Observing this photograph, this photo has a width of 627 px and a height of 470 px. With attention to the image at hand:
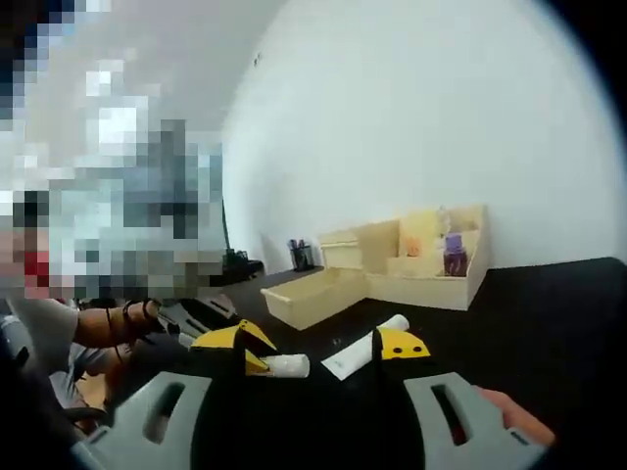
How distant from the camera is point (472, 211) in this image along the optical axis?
13.73 inches

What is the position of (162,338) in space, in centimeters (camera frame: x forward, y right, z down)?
(30.9, -31.3, 21.6)

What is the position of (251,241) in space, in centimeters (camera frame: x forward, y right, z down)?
(171.7, -51.7, 5.4)

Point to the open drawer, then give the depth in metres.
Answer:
(313,294), 0.335 metres

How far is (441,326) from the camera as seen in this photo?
21.7cm

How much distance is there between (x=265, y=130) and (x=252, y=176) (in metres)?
0.406

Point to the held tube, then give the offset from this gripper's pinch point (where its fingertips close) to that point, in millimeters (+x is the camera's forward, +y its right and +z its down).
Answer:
(286, 365), offset (59, -38, 83)

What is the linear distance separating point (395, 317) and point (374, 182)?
0.441m

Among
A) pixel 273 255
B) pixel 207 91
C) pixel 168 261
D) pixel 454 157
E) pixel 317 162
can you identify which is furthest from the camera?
pixel 207 91

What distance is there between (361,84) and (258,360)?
73.6cm

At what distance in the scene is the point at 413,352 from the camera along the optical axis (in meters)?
0.073

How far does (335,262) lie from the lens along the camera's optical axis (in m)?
0.474

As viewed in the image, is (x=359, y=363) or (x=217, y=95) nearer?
(x=359, y=363)

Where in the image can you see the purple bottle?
[454,257]

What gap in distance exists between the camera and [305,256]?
0.878 metres

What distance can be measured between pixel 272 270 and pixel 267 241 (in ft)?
0.689

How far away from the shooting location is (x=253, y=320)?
387 millimetres

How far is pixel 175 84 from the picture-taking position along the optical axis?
1.226 meters

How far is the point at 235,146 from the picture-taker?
1753 millimetres

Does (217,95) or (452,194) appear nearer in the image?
(452,194)

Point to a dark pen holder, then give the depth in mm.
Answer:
(302, 255), 871 mm
